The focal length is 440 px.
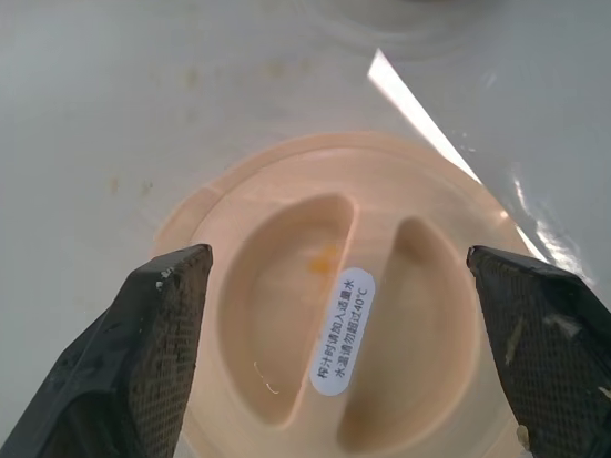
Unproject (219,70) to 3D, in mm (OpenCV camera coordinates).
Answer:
(-36, -67, 182)

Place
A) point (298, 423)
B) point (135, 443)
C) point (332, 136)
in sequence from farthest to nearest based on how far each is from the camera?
point (332, 136), point (298, 423), point (135, 443)

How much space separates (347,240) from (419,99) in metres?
0.08

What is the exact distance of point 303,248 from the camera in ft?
0.49

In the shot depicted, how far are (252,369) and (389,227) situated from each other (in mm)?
63

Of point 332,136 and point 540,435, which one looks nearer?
point 540,435

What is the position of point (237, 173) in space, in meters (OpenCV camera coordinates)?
(-0.024, -0.020, 0.154)

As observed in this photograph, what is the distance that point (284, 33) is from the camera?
183 millimetres

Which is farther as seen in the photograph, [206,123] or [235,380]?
[206,123]

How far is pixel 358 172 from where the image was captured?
0.15 meters

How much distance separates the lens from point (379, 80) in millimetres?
180

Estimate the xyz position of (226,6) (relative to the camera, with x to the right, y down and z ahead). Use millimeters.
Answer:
(-34, -96, 185)

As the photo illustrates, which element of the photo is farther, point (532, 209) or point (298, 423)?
point (532, 209)

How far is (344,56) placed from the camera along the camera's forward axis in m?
0.18

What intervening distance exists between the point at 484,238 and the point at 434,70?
79 mm

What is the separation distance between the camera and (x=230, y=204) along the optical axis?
5.85 inches

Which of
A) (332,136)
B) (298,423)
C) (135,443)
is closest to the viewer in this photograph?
(135,443)

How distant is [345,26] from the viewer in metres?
0.18

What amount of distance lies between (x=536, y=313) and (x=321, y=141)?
10.5 cm

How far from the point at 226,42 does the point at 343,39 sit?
4.9 centimetres

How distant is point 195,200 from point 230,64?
0.07m

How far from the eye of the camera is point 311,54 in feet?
0.60

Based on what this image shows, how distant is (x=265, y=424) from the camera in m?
0.13
